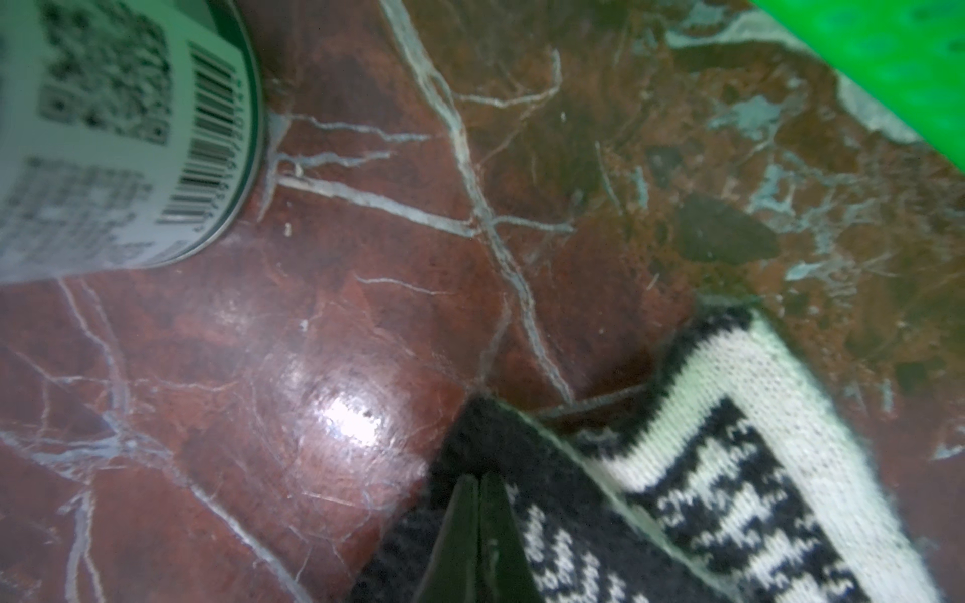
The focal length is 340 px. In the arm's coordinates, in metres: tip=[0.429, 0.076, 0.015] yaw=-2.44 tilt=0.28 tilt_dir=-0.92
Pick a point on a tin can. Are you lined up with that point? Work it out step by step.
Tin can: at (132, 130)
Going straight down, the gripper lands at: (480, 482)
Offset right in the picture ≈ -0.053 m
Offset up in the picture ≈ 0.081 m
Picture right, in the arm's axes = (cos(yaw), sin(yaw)) = (cos(-2.44), sin(-2.44)) = (-0.764, -0.645)
Picture up, in the arm's axes = (-sin(yaw), cos(yaw)) = (0.645, -0.764)
Move = offset right * picture right + offset up * picture up = -0.053 * (-0.764, -0.645) + 0.081 * (0.645, -0.764) = (0.093, -0.028) m
Target = tip + move = (0.429, 0.076) + (0.093, -0.028) = (0.522, 0.048) m
Length of the move = sqrt(0.093^2 + (-0.028)^2) = 0.097 m
Lined up (within 0.02 m)? 0.097 >= 0.02, so no
